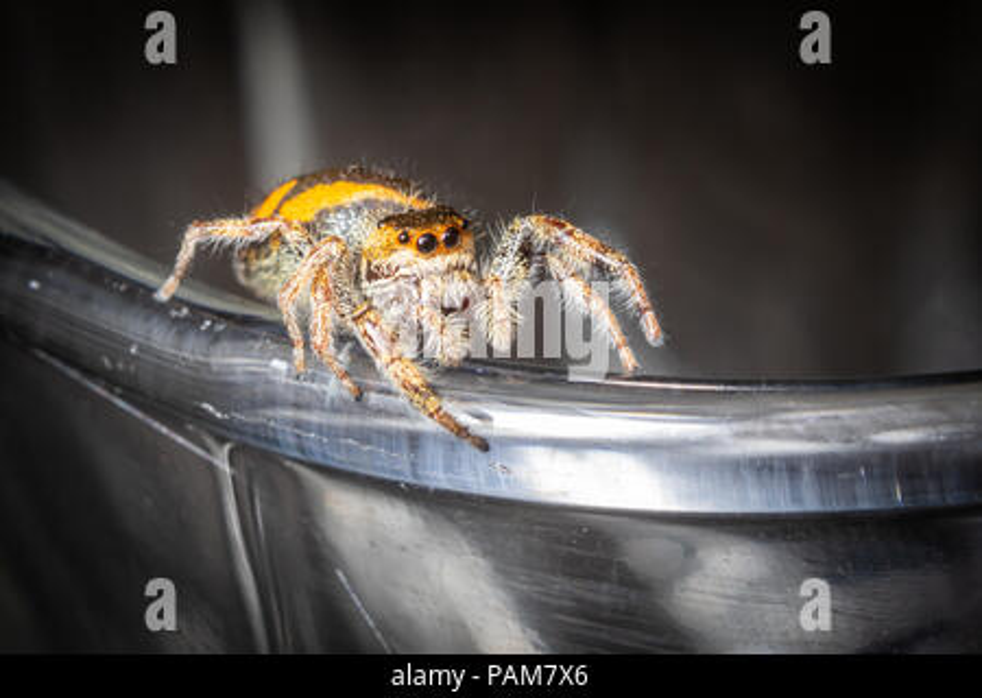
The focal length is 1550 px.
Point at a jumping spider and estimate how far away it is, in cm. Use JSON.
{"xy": [406, 273], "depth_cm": 5.5}
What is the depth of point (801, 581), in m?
0.04
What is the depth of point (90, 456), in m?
0.05
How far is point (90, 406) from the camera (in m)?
0.05
